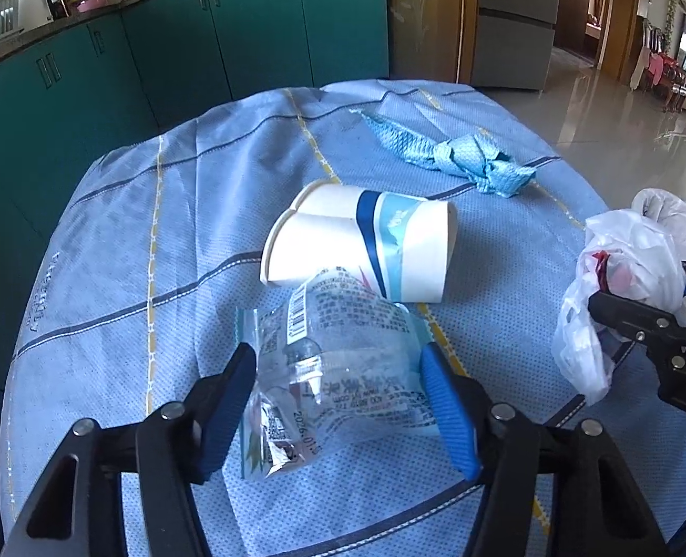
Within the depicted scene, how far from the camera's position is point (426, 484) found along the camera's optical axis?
0.383ft

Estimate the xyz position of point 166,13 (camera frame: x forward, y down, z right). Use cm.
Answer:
(90.9, -117.7, -78.7)

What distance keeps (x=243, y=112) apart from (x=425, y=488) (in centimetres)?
37.3

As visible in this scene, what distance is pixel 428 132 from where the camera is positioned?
0.279m

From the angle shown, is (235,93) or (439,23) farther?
(235,93)

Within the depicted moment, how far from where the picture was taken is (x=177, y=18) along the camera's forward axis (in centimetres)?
94.8

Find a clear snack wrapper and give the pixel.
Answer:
(334, 350)

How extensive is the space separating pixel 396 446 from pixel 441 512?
3.8 cm

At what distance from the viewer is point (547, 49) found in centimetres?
128.8

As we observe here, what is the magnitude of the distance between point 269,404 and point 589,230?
0.591ft

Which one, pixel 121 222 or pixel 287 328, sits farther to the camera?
pixel 121 222

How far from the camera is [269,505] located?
0.374 ft

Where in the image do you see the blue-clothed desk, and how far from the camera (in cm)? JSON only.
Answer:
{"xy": [140, 224], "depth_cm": 23.0}

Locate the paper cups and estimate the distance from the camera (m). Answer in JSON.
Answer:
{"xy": [360, 245], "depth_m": 0.152}

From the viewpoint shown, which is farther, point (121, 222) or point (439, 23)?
point (439, 23)

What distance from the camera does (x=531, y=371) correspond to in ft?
0.466

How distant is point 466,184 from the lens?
23.0 centimetres

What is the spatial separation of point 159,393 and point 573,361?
0.672 ft

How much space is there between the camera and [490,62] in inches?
52.74

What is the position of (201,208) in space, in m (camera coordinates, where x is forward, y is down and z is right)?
(0.234, -0.055, -0.112)
